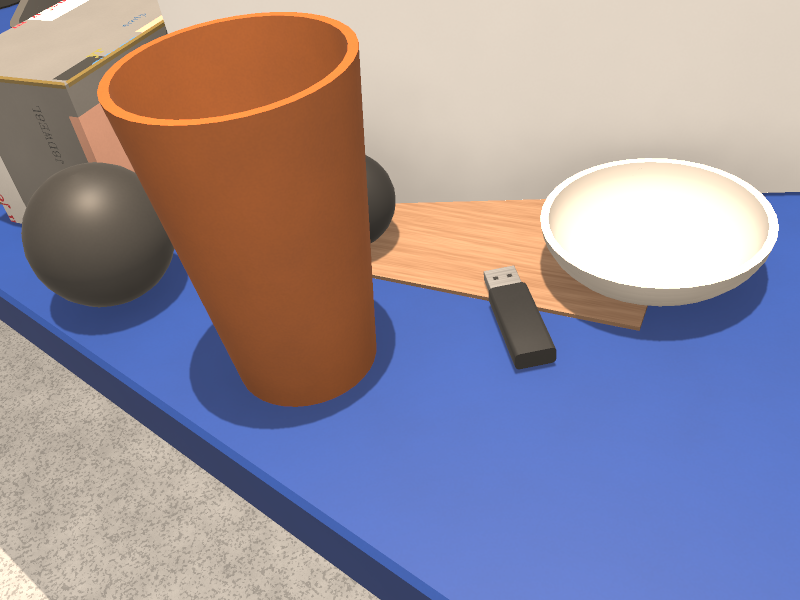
Prompt: Measure the cup at (261, 189) to the plug at (519, 319), straight line. In centimeters, please.
Response: My estimate is 11.1 cm.

Prompt: i need the depth for the cup at (261, 189)
In centimeters, please.
Response: The cup at (261, 189) sits about 20.4 cm away.

Prompt: Estimate the distance that separates the ball at (95, 236) and the bowl at (658, 230). In centimeters, please.
Response: Close to 21.2 cm.

Prompt: Nearer to camera: the point at (664, 575), or the ball at (95, 236)?
Response: The point at (664, 575) is closer.

Prompt: Depth-wise, which is further back, the point at (568, 597) or the bowl at (658, 230)?
Response: Probably the bowl at (658, 230).

